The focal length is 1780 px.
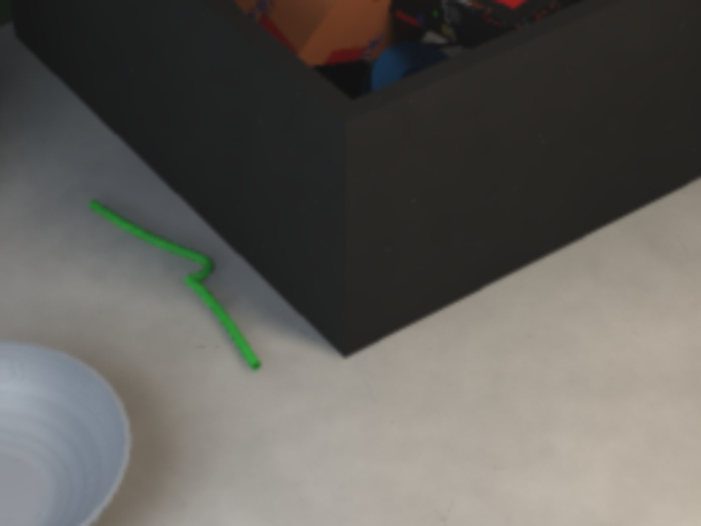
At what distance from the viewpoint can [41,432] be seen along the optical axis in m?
0.96

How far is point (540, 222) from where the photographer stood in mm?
1061

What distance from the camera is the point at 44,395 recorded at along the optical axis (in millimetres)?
964

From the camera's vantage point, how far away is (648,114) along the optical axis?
1.07 m

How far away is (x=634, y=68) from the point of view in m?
1.03

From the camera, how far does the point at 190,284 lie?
3.468 ft

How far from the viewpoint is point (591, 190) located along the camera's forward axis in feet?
3.52

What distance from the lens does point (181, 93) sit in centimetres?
105.8

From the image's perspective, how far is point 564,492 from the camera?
94.5 cm
